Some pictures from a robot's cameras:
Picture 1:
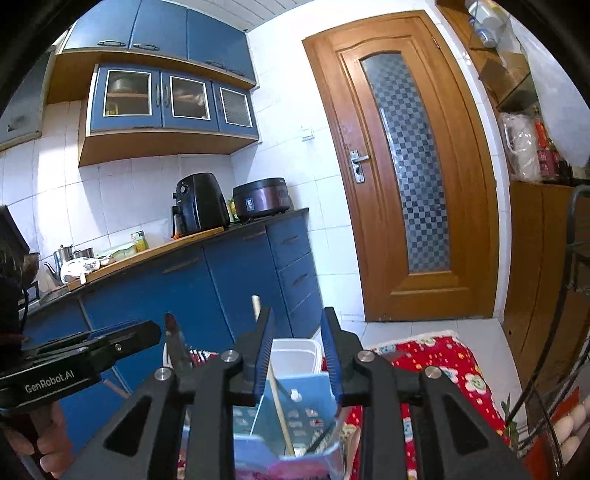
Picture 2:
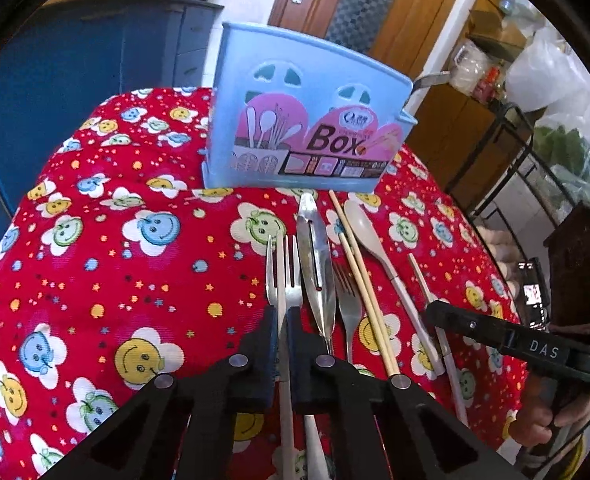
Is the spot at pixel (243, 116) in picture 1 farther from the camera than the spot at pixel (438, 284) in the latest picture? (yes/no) yes
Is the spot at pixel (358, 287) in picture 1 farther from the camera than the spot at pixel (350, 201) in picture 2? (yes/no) yes
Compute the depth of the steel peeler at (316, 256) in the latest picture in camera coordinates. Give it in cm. 16.8 cm
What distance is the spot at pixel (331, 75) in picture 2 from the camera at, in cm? 13.7 cm
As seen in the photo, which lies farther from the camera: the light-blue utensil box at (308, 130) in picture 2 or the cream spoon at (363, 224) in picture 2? the cream spoon
